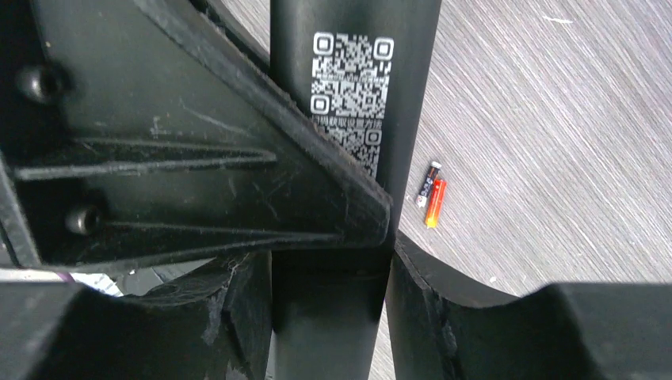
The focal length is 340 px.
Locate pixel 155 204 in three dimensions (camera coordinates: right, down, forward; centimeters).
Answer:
(-4.4, 0.3, 8.2)

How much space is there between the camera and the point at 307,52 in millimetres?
77

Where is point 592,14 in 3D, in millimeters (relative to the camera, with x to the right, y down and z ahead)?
(222, -155, 296)

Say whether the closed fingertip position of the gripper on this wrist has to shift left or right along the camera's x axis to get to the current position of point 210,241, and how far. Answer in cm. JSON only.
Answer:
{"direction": "left", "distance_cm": 2.8}

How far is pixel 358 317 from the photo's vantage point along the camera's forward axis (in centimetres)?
11.4

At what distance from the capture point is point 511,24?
0.982 feet

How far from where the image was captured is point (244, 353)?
0.291 feet

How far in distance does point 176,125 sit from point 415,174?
0.264m

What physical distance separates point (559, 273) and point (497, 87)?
7.27 inches

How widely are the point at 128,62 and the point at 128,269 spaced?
0.045 meters

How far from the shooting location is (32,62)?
6.3 cm

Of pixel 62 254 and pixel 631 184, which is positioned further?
pixel 631 184

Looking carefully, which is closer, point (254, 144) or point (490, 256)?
point (254, 144)

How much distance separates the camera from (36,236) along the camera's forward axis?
68 millimetres

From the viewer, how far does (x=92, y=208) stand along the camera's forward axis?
0.257 ft

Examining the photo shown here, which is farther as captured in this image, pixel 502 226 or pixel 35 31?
pixel 502 226

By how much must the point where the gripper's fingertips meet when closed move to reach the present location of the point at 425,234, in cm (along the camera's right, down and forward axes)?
(8.6, 2.4, 17.3)

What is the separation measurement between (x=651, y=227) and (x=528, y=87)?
174 millimetres

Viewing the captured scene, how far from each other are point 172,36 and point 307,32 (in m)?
0.028

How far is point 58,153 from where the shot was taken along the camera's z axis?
0.069 metres

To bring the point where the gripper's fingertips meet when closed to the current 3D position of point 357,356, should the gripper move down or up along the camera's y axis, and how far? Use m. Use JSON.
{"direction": "down", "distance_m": 0.043}

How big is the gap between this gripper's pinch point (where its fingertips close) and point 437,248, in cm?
20.3

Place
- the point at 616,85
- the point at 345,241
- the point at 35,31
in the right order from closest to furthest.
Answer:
the point at 35,31 < the point at 345,241 < the point at 616,85

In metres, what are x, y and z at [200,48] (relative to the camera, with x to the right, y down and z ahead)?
(-0.026, -0.028, 0.066)

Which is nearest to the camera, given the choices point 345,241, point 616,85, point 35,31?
point 35,31

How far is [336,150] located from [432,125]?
9.85 inches

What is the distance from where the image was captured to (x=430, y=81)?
30.7cm
